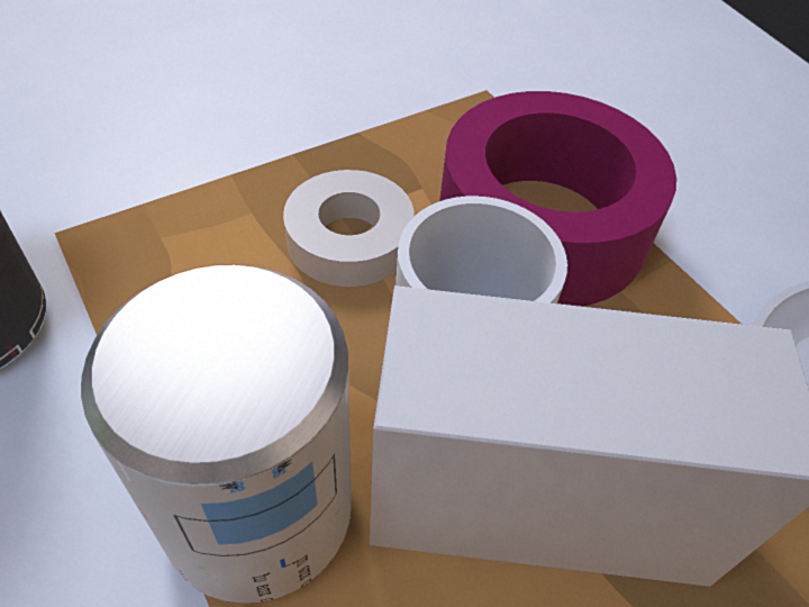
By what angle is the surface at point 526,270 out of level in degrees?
90°.
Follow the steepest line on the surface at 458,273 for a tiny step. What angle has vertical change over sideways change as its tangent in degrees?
90°.
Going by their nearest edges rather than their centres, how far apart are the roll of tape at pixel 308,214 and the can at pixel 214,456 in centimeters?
8.4 centimeters.
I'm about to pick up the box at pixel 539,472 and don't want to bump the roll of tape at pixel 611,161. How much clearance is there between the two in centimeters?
7.6 centimeters.
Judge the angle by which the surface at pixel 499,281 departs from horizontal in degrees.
90°.
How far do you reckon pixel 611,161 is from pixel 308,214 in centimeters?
16.4 centimeters.
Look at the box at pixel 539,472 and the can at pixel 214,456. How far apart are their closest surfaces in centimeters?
0.9 centimeters.
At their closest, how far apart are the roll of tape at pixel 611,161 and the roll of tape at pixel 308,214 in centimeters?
1.5 centimeters.
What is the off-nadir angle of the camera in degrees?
39°.
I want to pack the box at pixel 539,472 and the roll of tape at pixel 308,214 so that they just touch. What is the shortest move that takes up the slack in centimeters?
8.0 centimeters.
